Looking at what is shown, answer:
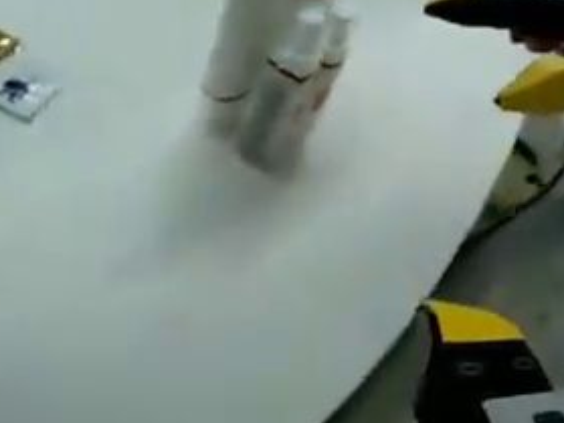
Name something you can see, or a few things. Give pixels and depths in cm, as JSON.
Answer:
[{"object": "white table", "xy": [51, 241], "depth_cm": 22.1}, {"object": "small bottle", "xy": [277, 104], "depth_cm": 27.8}, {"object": "small blue-white sachet", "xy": [15, 96], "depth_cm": 26.9}, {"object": "red-collared bottle", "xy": [304, 29], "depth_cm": 24.0}]

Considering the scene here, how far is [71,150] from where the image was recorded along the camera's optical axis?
0.263m

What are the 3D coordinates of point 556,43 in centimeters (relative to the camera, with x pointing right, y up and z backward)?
(20.5, 10.3, -24.7)

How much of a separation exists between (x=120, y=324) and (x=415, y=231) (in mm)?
233

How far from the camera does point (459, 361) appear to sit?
0.091 metres

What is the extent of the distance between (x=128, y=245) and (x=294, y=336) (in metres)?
0.111

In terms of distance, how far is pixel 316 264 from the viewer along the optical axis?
284 millimetres

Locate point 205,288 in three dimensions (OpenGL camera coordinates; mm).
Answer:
(-43, -45, -244)

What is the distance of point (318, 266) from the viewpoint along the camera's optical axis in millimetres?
284

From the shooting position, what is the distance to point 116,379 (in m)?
0.193

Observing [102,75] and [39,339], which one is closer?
[39,339]

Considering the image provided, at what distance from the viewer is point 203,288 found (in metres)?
0.244

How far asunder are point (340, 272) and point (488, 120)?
37.2 cm

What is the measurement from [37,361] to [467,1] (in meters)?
0.348

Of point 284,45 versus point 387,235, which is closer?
point 284,45

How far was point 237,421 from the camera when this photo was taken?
0.203 m

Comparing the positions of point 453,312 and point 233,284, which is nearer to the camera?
point 453,312

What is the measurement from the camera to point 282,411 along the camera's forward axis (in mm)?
215
